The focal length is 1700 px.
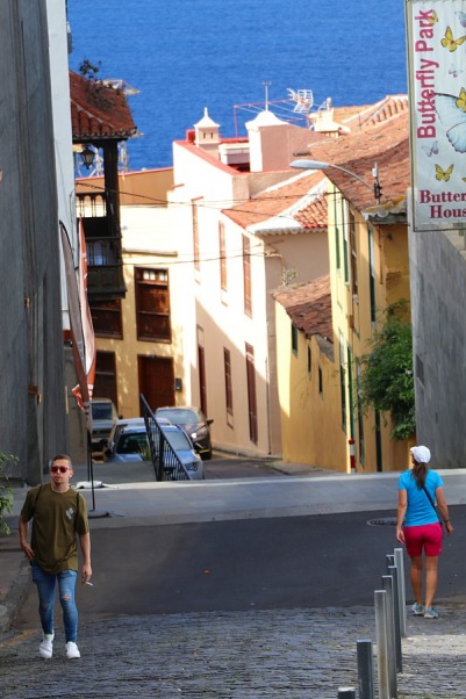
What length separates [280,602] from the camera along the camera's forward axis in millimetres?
15730

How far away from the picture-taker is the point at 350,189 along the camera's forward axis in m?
34.5

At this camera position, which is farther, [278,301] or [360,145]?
[278,301]

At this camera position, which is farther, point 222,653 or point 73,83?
point 73,83

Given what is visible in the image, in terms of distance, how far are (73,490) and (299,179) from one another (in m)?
43.7

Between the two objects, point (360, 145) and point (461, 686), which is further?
point (360, 145)

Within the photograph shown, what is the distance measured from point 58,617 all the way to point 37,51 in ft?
66.9

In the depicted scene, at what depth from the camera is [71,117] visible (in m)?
41.6

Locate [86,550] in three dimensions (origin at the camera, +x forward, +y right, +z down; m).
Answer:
(13.08, -1.12, 1.54)

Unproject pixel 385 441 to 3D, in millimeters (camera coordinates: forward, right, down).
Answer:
(34831, 3113, 1889)

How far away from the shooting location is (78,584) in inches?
670

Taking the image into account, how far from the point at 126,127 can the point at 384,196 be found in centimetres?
985

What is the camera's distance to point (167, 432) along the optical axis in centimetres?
4054

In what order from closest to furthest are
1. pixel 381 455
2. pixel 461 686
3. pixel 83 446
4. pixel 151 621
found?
pixel 461 686 < pixel 151 621 < pixel 381 455 < pixel 83 446

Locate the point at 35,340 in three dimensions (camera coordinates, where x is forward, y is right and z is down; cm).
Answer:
(2907, -337, -15)

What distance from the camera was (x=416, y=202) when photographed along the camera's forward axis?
23268 mm

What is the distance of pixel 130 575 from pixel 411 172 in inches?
333

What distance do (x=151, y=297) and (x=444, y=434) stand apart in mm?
38700

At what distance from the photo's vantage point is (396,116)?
4181 centimetres

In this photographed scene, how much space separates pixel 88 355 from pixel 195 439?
23.2 metres

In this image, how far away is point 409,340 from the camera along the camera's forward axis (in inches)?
1337

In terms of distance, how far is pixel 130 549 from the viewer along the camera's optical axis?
18504 millimetres

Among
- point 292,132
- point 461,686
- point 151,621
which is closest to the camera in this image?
point 461,686
